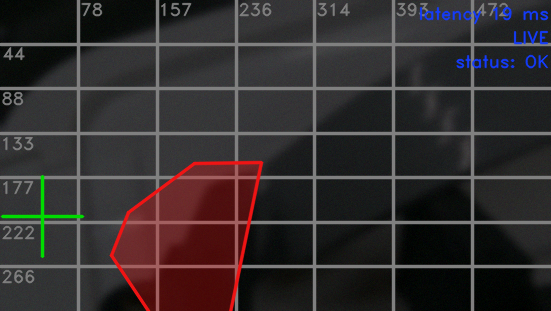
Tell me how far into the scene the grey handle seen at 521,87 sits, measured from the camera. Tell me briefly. About 90 mm from the camera.
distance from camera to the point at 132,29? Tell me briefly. The camera is 1475 mm from the point at 132,29.
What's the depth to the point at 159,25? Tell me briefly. Roughly 1477 mm from the viewpoint.
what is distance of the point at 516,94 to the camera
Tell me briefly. 89 mm.
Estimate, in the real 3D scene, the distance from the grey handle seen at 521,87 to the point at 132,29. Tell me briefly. Roughly 1490 mm.
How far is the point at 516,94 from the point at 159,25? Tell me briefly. Best guess: 1476 mm.
